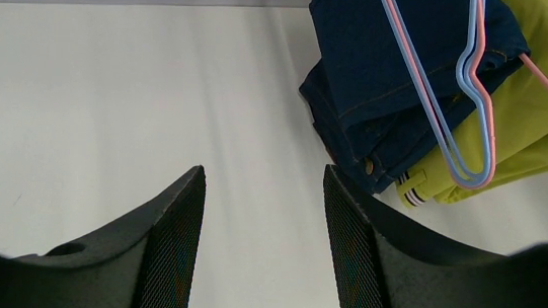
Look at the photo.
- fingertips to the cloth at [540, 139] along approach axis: 0.16 m
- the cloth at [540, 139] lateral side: Right
